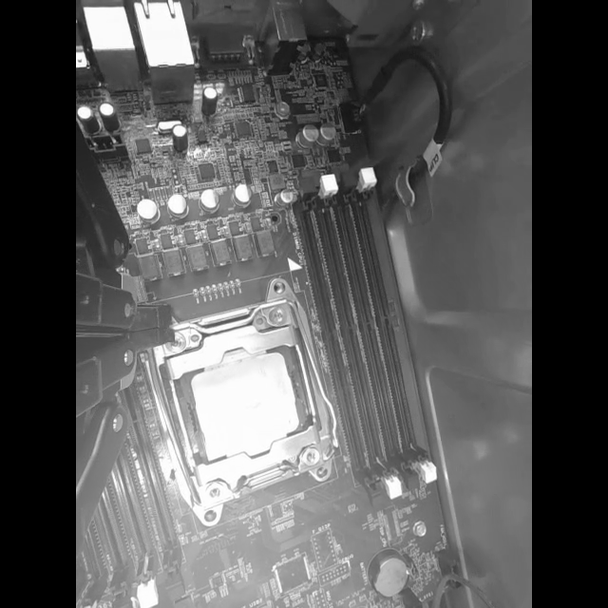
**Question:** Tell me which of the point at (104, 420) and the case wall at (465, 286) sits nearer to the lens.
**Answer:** the point at (104, 420)

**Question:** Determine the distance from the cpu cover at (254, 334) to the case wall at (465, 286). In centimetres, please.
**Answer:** approximately 9.3 centimetres

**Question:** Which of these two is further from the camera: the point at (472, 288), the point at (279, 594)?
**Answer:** the point at (279, 594)

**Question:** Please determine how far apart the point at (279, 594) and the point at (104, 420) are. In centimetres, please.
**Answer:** approximately 14.5 centimetres

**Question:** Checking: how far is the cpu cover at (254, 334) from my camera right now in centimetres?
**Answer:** approximately 17.1 centimetres

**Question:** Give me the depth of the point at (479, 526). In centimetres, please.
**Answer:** approximately 18.4 centimetres

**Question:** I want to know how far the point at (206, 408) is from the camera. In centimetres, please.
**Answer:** approximately 16.3 centimetres

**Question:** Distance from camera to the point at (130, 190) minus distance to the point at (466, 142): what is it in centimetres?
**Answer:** approximately 2.2 centimetres

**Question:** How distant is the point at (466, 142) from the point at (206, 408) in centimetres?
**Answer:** approximately 14.9 centimetres

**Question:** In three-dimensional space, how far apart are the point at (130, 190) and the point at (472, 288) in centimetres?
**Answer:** approximately 14.9 centimetres

